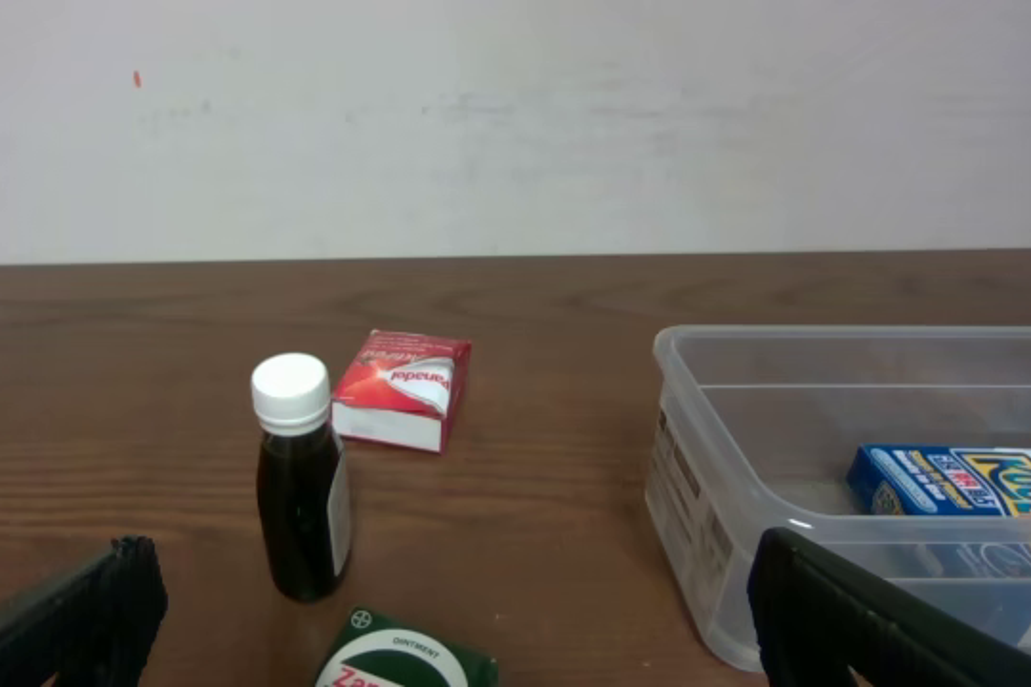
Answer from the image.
the bottle span across (centimetres): 4
